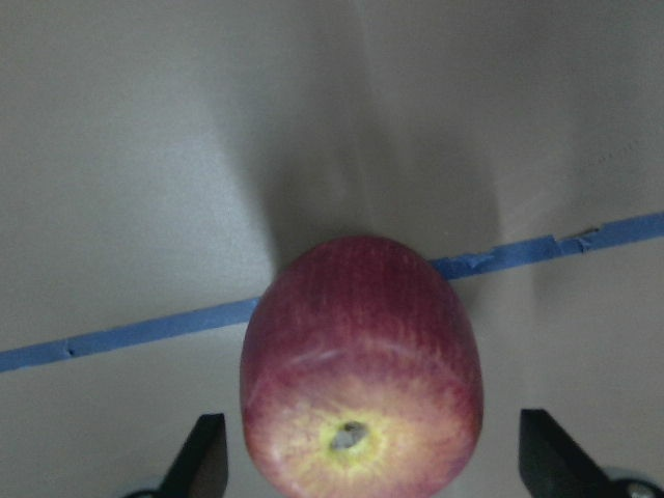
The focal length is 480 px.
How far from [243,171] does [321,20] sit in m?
0.052

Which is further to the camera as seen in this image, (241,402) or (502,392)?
(502,392)

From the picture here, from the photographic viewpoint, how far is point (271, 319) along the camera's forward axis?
13.4cm

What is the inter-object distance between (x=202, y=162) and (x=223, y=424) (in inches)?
3.23

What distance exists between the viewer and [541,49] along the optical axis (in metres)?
0.139

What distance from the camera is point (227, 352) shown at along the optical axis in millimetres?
194

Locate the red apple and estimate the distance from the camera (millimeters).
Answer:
(362, 394), 119 millimeters

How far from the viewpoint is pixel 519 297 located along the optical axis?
178 millimetres

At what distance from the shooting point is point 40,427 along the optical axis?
8.56 inches

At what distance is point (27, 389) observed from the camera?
0.676ft

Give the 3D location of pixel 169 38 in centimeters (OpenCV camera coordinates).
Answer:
(-4.8, -6.1, 14.0)

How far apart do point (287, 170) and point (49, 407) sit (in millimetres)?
155

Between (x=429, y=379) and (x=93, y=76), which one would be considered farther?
(x=93, y=76)

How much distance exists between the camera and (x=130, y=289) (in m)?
0.181

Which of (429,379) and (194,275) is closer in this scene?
(429,379)

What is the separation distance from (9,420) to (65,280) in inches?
3.46

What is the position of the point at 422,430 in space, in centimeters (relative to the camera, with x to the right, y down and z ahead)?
(2.3, 4.6, 12.3)

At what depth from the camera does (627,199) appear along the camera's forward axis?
15.9 cm
